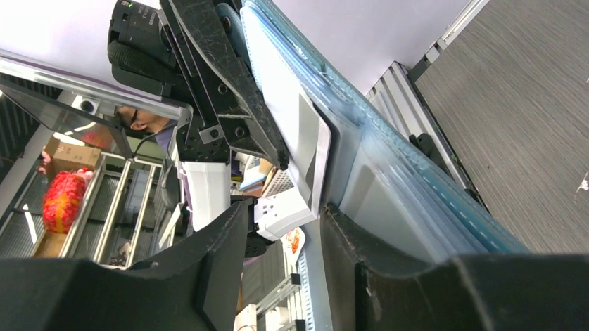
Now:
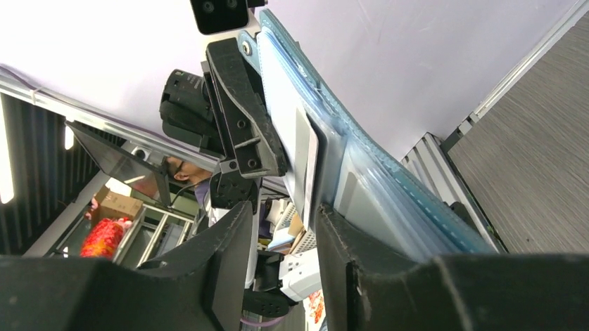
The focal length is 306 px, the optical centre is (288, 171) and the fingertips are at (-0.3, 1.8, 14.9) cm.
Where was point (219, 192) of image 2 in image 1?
[187, 144]
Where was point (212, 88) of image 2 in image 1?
[175, 39]
